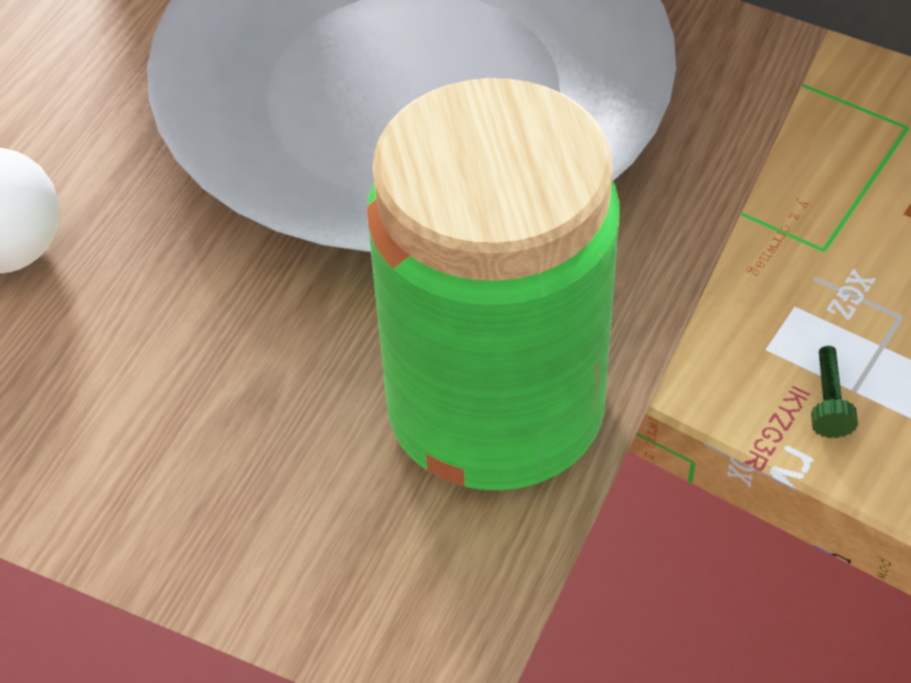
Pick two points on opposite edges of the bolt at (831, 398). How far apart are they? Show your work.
Physical size ~ 3.2 cm
Endpoints: (826, 345), (836, 438)
Size in the image = sqrt((836 - 826)**2 + (438 - 345)**2) = 94 px
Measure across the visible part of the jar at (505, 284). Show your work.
Physical size ~ 6.7 cm
Endpoints: (375, 284), (613, 284)
Size in the image = 613 - 375 = 238 px
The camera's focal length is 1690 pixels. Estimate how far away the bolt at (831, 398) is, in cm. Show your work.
Depth = focal length * physical size / size in the image = 1690 * 3.2 / 94 = 57.5 cm
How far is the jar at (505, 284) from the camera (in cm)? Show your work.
Depth = focal length * physical size / size in the image = 1690 * 6.7 / 238 = 47.6 cm
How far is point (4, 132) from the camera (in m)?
0.633
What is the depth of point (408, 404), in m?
0.508
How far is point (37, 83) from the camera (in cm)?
64.8
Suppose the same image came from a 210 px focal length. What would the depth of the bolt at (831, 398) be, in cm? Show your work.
Depth = focal length * physical size / size in the image = 210 * 3.2 / 94 = 7.1 cm
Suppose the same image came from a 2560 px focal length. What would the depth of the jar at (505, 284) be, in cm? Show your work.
Depth = focal length * physical size / size in the image = 2560 * 6.7 / 238 = 72.1 cm
